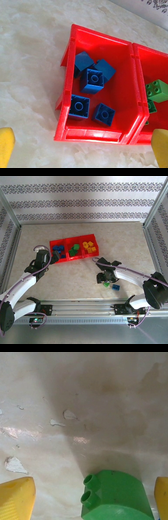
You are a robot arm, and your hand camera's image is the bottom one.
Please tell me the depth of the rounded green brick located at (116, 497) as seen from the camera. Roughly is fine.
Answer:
98 millimeters
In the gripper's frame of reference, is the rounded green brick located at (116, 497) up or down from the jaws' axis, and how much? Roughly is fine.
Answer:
10 millimeters down
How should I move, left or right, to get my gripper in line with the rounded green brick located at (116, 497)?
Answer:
right
